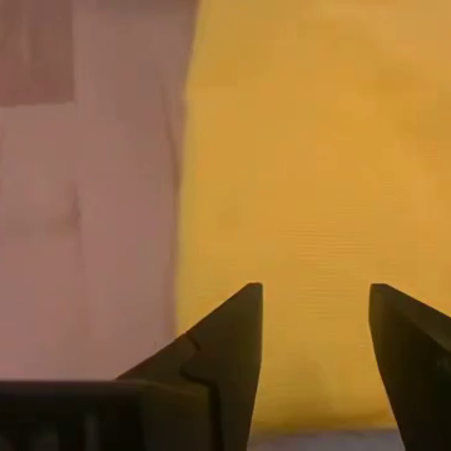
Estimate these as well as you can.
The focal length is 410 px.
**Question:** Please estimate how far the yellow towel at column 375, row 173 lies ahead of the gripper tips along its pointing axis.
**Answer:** roughly 10.6 cm

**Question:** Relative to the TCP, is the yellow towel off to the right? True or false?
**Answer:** true

